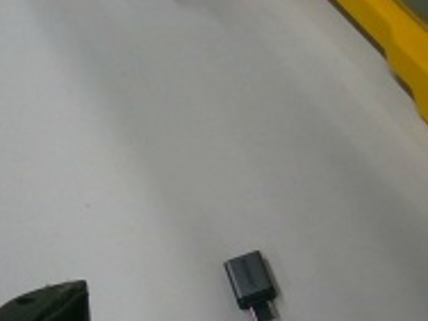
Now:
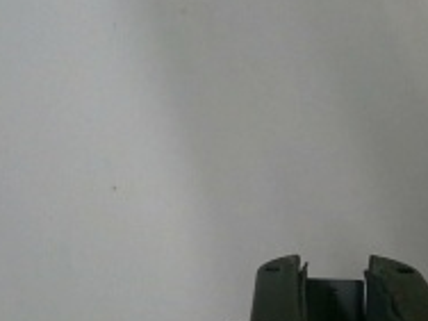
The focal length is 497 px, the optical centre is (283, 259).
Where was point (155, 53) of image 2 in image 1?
[105, 105]
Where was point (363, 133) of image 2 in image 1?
[277, 137]
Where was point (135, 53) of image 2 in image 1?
[89, 108]
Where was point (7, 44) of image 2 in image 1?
out of view
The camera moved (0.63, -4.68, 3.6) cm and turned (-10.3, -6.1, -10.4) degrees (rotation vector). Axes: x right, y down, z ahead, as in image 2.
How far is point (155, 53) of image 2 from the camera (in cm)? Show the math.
Match in image 1: (105, 105)
Lens distortion: small
Corrected for the turn = (105, 105) rotated by (10.3, 6.1, 10.4) degrees = (191, -20)
Parallax in y = -20 - 53 = -73 px
Pixels from centre = -20 - 259 = -279 px
Depth = (focal length * move down - pixels from centre * move ahead) / parallax = (497 * (-4.68) - (-279) * 3.6) / (-73) = (-2325.96 - (-1004.4)) / (-73) = -1321.56 / (-73) = 18.1 cm
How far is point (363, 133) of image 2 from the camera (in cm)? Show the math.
Match in image 1: (277, 137)
Lens distortion: small
Corrected for the turn = (277, 137) rotated by (10.3, 6.1, 10.4) degrees = (363, 42)
Parallax in y = 42 - 133 = -91 px
Pixels from centre = 42 - 259 = -217 px
Depth = (focal length * move down - pixels from centre * move ahead) / parallax = (497 * (-4.68) - (-217) * 3.6) / (-91) = (-2325.96 - (-781.2)) / (-91) = -1544.76 / (-91) = 17.0 cm
